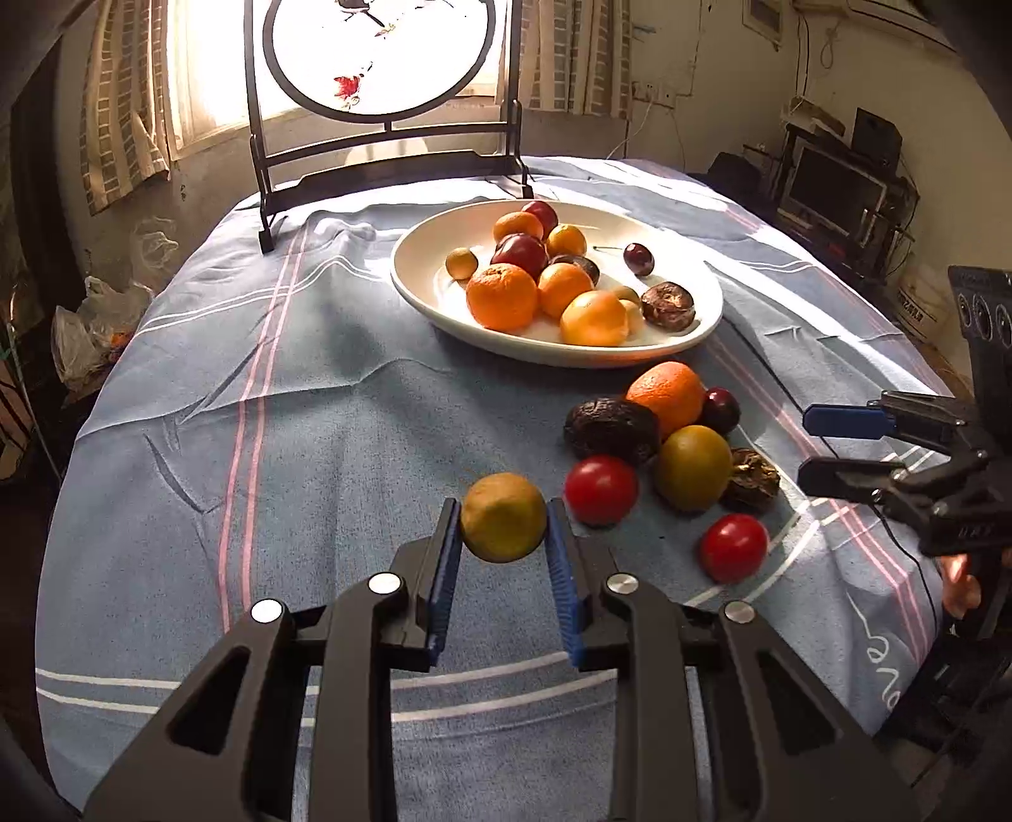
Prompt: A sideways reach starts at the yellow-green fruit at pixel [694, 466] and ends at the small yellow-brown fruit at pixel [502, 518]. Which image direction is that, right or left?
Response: Left.

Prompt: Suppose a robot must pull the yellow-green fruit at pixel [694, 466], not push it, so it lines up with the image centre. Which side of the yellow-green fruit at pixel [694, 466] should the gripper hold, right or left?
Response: Left.

